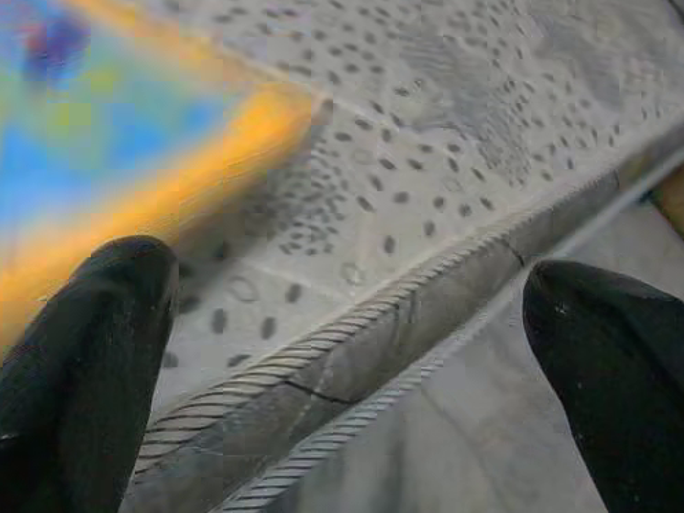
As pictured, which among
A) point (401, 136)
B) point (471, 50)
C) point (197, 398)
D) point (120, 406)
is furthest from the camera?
point (471, 50)

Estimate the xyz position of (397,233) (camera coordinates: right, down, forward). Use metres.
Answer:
(0.024, -0.011, 0.250)

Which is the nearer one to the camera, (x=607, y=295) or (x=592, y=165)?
(x=607, y=295)

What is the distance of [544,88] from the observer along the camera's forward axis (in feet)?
1.222

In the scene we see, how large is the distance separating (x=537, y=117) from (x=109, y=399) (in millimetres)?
337

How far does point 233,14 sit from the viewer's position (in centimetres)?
26.3

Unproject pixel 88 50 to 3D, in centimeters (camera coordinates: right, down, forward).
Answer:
(-10.0, -8.2, 21.0)

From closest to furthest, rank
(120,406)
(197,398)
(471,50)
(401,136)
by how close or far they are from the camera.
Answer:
1. (120,406)
2. (197,398)
3. (401,136)
4. (471,50)

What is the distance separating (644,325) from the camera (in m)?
0.074

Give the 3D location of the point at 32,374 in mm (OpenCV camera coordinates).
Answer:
(-35, 13, 61)

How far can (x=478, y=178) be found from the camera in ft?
0.968

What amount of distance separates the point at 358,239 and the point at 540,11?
301mm

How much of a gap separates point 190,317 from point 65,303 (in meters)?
0.117

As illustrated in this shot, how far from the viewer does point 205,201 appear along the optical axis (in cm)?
20.8

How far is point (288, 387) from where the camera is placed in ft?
0.644

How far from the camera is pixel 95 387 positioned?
67mm

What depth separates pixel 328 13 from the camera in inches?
11.76

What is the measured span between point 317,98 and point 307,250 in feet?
0.277

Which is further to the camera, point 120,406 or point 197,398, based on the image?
point 197,398

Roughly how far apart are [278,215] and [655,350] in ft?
0.552

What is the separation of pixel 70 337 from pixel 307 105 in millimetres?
209

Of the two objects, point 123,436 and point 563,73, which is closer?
point 123,436

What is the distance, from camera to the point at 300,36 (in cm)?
27.9
